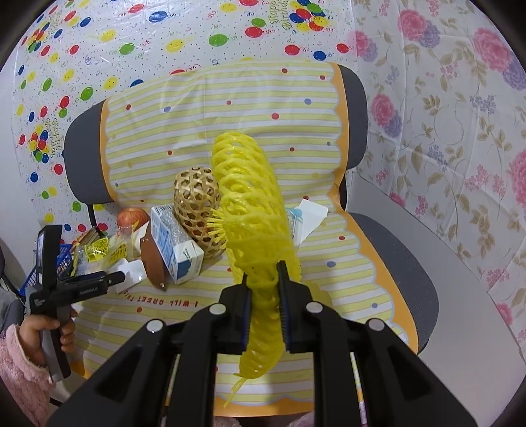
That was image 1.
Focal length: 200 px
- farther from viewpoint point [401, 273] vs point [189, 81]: point [189, 81]
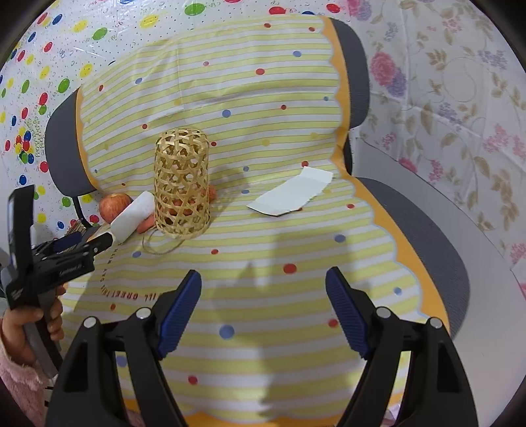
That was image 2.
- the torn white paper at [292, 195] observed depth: 13.0 in
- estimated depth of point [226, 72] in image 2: 10.8 in
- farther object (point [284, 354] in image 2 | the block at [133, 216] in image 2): the block at [133, 216] in image 2
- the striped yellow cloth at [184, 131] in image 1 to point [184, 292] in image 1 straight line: 11.8 in
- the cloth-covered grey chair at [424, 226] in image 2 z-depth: 8.7 in
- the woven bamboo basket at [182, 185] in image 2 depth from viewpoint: 8.5 in
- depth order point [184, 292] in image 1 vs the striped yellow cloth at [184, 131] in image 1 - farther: the striped yellow cloth at [184, 131] in image 1
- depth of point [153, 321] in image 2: 2.7 in
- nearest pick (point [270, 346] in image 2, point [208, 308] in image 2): point [270, 346] in image 2
